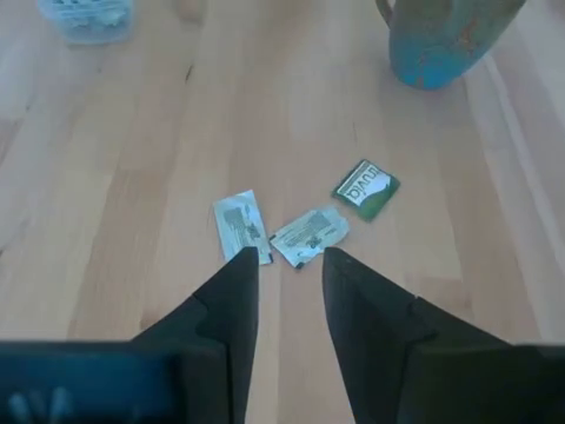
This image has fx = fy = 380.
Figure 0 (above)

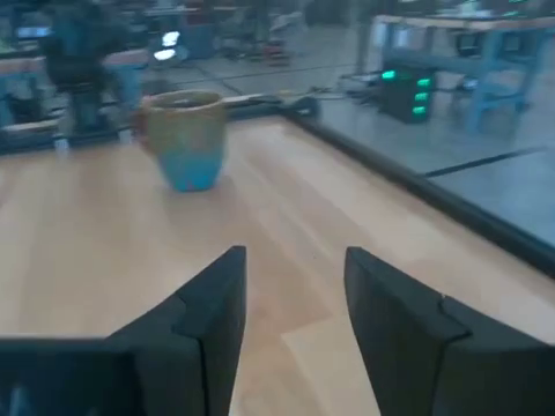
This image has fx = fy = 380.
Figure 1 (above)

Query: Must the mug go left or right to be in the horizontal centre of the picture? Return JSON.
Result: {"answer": "right"}
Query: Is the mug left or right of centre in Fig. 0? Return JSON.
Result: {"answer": "right"}
